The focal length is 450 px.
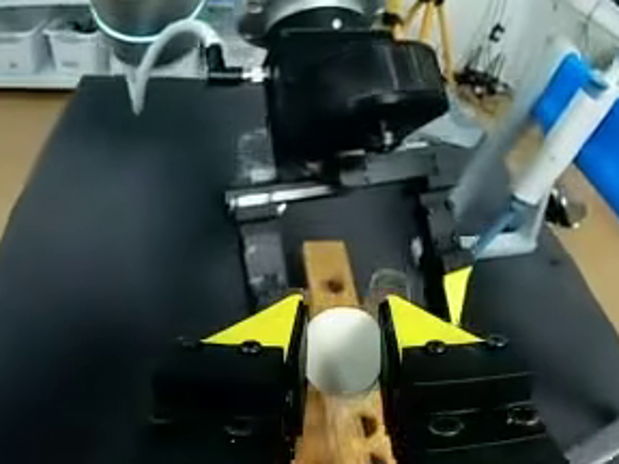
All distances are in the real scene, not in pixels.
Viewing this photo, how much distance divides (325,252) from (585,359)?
0.310 metres

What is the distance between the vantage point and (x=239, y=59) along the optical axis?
1892mm

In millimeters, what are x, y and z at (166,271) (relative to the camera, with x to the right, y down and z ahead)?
(-147, 45, 453)

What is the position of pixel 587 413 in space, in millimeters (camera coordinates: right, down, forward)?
(268, 200, 370)

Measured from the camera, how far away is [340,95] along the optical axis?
179mm

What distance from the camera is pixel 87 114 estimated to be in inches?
24.19

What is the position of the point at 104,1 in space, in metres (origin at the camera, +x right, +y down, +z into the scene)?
(-0.145, -0.149, 0.258)

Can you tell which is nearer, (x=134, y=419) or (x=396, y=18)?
(x=134, y=419)

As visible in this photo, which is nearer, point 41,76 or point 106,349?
point 106,349

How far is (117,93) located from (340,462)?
2.081ft

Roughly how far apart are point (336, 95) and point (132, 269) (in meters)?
0.345

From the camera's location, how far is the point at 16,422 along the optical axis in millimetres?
310

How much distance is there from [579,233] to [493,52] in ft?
4.512

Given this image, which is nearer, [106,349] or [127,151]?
[106,349]

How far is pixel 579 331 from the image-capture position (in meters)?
0.441

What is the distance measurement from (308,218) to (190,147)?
199mm

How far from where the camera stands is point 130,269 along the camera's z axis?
1.466 ft

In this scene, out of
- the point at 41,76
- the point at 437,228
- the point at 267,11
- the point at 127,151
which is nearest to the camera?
the point at 267,11

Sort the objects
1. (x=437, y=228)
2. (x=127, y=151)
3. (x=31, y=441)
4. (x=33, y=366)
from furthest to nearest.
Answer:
(x=127, y=151), (x=33, y=366), (x=31, y=441), (x=437, y=228)

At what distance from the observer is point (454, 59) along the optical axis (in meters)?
2.531

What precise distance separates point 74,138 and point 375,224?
431 millimetres

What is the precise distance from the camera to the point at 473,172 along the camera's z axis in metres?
0.425

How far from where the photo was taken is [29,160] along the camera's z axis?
160.6 cm
